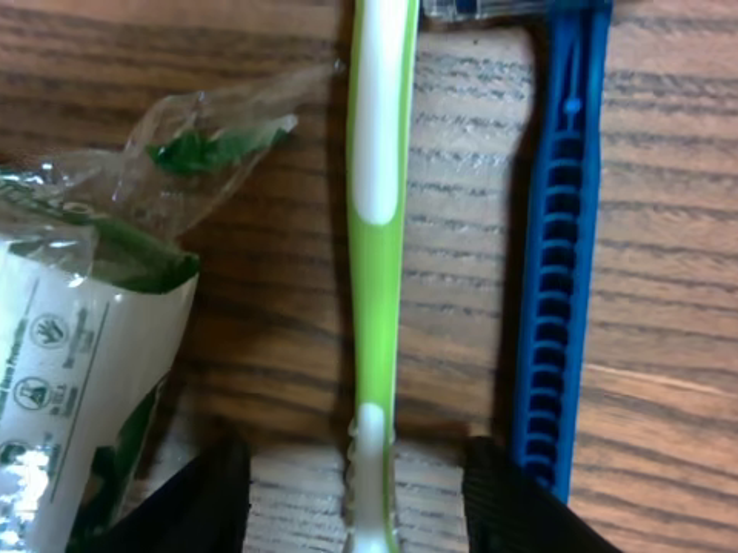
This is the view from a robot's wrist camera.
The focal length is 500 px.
1. Tallying items from right to left across the image, does the green-white packet located at (13, 369) get tallied before the green toothbrush located at (377, 201)?
No
2. If a scanner read the photo column by column starting from the left, which would it reach first: the green-white packet located at (13, 369) or the green toothbrush located at (377, 201)?
The green-white packet
3. If you scatter-plot the objects' pixel coordinates on matplotlib's default y-up axes without inverting them, which of the green-white packet located at (13, 369) or the green toothbrush located at (377, 201) is plotted higher?
The green-white packet
4. The blue razor located at (554, 292) sits toward which compass direction, east or west, if this photo was taken with the camera level and looking south?
West
5. If detections are sorted by top-left-origin y in descending order, which comes first, the green toothbrush located at (377, 201) or the blue razor located at (554, 292)?
The blue razor
6. If this photo were printed as a transparency, would the blue razor located at (554, 292) appear on the right or left when viewed face-up?
Right
